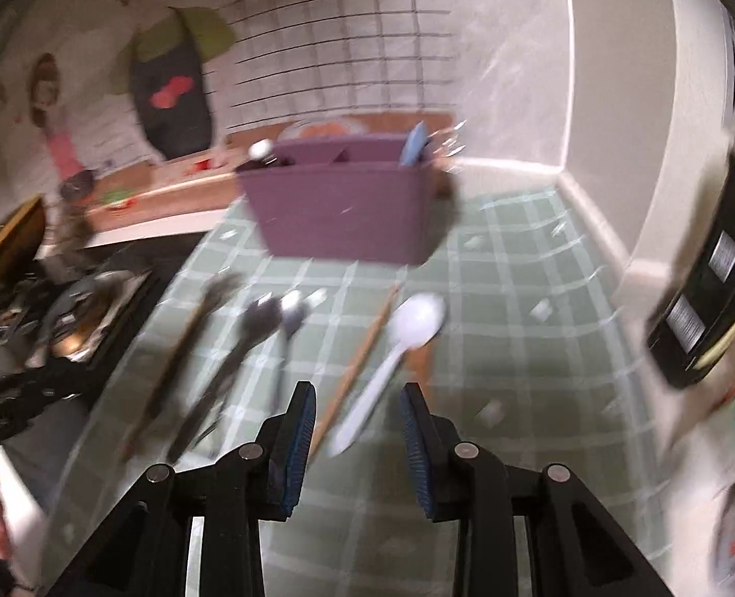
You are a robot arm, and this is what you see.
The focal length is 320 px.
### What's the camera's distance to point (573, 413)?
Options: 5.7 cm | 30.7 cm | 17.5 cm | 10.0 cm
17.5 cm

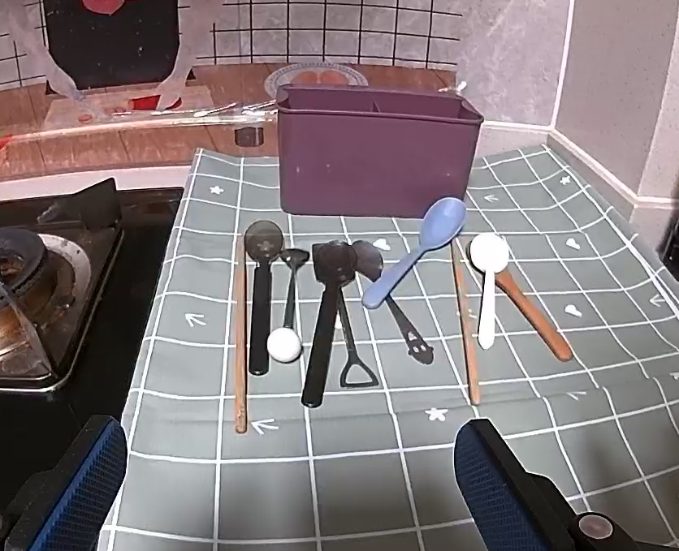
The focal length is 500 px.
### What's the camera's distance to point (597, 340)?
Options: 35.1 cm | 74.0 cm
35.1 cm

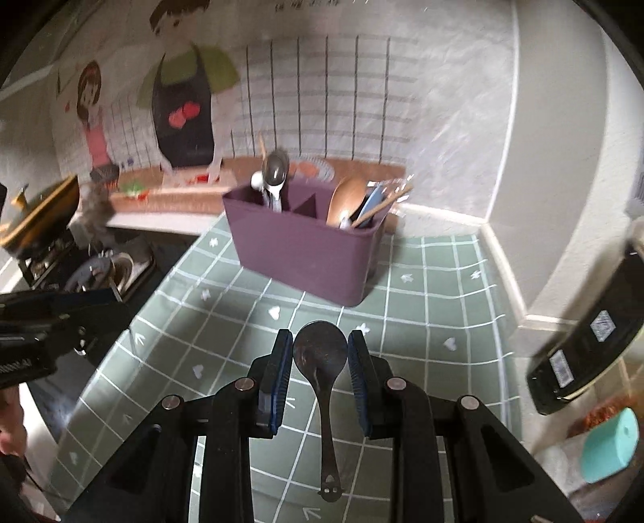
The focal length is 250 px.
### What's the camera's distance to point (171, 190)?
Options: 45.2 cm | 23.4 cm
45.2 cm

